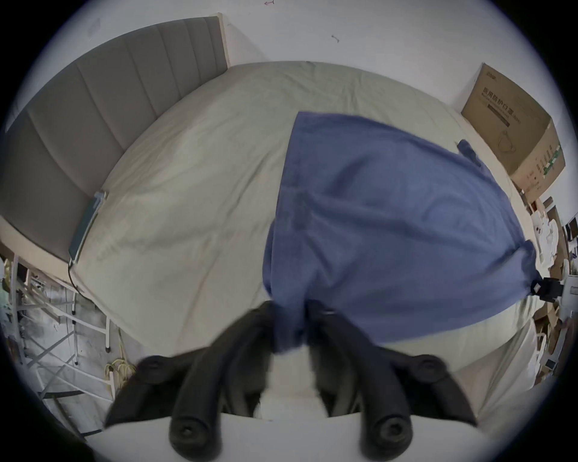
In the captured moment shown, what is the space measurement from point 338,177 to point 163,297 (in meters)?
0.254

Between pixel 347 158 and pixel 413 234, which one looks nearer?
pixel 413 234

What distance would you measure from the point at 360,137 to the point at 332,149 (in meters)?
0.070

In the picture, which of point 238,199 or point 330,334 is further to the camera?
point 238,199

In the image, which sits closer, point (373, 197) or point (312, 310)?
point (312, 310)

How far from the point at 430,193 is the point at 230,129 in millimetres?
360

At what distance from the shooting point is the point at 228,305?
14.4 cm

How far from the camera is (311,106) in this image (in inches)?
12.16

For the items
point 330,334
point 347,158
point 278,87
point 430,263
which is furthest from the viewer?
point 278,87

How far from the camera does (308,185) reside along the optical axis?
0.205 m

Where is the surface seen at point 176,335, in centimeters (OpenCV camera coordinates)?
(-11.3, 10.4, 12.7)

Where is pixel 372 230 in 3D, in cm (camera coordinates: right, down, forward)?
(9.4, -0.1, 18.1)

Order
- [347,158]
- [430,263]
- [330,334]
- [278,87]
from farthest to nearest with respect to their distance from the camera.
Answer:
[278,87] → [347,158] → [430,263] → [330,334]

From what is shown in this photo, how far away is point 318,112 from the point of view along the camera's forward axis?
293mm

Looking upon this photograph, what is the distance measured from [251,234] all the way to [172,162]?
0.697 ft

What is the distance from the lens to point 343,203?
0.191 meters

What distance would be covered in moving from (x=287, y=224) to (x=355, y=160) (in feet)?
0.488

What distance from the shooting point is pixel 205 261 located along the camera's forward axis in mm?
161

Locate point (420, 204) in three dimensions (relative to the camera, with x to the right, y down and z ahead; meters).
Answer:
(0.187, -0.039, 0.196)

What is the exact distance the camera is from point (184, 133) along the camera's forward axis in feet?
0.916

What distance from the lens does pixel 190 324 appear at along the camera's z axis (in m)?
0.133

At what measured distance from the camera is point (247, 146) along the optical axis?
242 millimetres

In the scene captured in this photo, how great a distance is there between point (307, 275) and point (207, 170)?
0.199 meters
